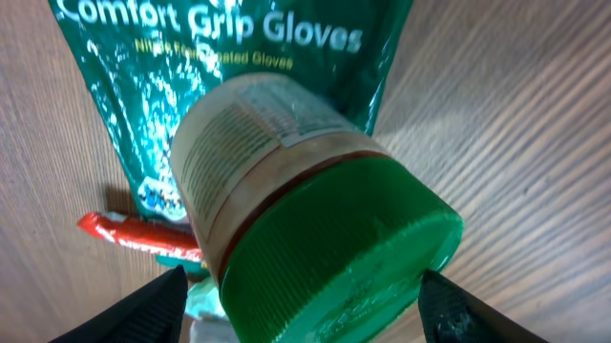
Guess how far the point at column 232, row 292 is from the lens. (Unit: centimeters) Roughly 7.6 cm from the viewpoint.
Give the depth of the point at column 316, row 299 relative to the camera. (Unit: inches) The camera is 2.5 in from the point at column 316, row 299.
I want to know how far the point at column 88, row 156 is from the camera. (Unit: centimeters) That's 19.4 cm.
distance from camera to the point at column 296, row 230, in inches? That's 2.8 in.
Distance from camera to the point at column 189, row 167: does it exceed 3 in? Yes
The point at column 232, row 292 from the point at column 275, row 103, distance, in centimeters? My estimate is 6.0 cm.
